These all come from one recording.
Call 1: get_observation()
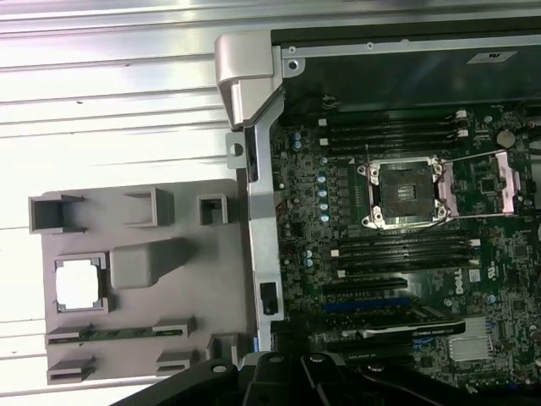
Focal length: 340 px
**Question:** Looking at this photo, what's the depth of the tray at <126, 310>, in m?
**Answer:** Depth: 0.363 m.

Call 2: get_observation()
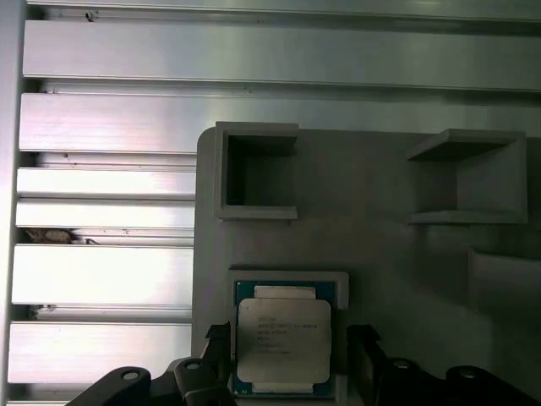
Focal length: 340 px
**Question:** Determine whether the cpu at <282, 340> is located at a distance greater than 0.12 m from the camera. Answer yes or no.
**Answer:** yes

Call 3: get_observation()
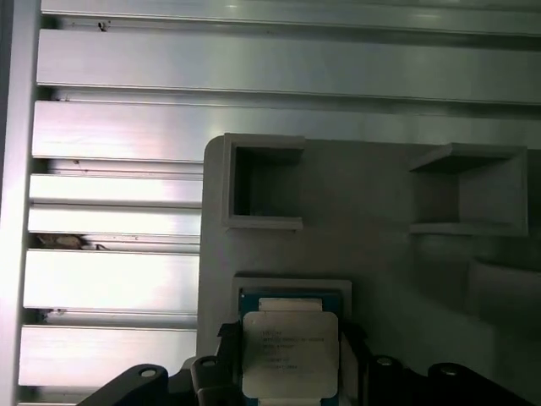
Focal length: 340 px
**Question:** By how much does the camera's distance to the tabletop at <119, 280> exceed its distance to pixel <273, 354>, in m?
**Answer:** 0.033 m.

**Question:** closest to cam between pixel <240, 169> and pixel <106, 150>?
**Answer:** Pixel <240, 169> sits closer.

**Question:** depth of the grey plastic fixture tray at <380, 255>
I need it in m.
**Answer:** Estimated at 0.174 m.

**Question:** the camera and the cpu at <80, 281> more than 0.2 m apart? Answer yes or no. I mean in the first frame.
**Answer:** yes

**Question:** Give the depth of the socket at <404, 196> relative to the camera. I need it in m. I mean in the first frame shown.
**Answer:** 0.358 m from the camera.

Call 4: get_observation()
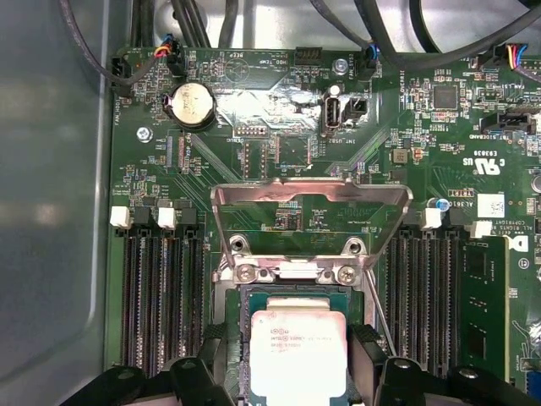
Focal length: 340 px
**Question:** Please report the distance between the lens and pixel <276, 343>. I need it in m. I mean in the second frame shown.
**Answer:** I'd estimate 0.152 m.

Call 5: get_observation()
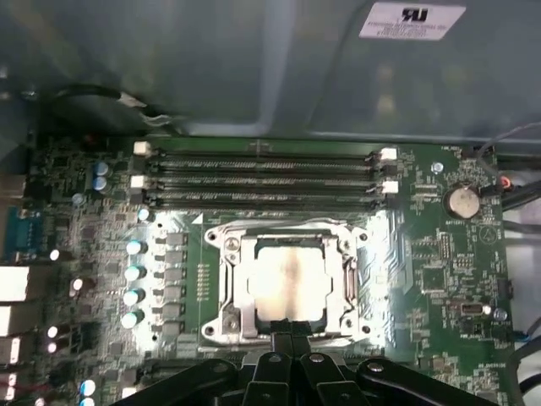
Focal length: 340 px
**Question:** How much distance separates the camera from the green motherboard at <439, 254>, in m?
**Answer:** The depth is 0.215 m.

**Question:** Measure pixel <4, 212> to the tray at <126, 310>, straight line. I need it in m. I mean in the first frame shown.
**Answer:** roughly 0.178 m

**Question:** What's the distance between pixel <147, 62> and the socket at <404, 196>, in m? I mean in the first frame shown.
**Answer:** About 0.325 m, straight-line.

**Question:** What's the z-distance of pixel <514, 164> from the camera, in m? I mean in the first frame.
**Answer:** It's roughly 0.365 m from the lens.

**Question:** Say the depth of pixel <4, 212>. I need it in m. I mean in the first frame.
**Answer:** Approximately 0.370 m.

